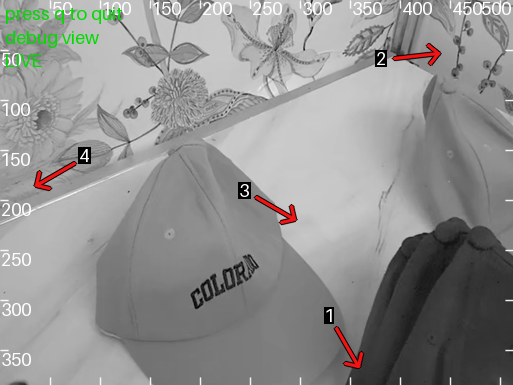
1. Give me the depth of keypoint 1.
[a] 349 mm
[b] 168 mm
a
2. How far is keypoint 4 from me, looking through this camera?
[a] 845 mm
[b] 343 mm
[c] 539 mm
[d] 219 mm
c
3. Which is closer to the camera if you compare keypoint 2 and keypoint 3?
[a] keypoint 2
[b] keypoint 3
b
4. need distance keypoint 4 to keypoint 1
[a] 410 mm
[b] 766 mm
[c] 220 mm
a
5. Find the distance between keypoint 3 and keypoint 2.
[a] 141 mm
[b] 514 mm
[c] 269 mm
b
